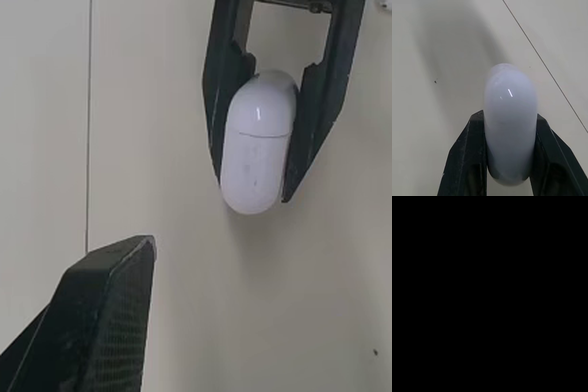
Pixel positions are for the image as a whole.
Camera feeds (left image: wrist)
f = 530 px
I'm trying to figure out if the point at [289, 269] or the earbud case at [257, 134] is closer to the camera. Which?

the earbud case at [257, 134]

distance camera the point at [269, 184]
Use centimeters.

~17.2 cm

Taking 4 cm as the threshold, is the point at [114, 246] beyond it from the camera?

yes

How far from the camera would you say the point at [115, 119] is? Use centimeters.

~30.5 cm

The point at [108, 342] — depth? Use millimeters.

~72 mm

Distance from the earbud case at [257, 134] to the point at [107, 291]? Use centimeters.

~10.2 cm

